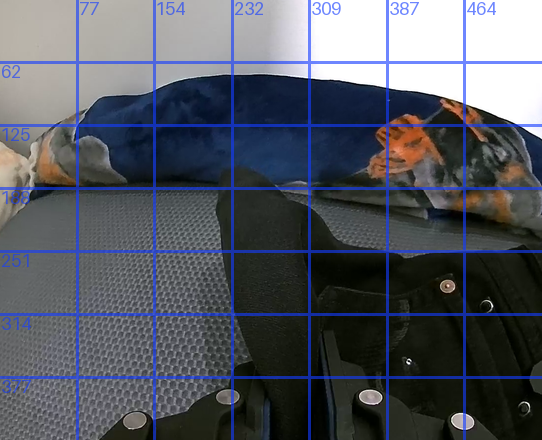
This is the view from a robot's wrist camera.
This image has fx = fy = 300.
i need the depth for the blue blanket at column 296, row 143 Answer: approx. 26.5cm
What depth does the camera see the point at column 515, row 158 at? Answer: approx. 24.4cm
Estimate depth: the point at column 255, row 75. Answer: approx. 27.3cm
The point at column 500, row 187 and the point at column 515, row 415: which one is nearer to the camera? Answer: the point at column 515, row 415
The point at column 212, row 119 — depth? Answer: approx. 26.3cm
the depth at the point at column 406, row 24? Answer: approx. 25.9cm
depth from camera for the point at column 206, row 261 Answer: approx. 23.4cm
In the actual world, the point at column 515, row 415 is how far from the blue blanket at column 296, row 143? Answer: approx. 26.0cm
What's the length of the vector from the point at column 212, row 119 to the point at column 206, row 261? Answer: approx. 12.6cm
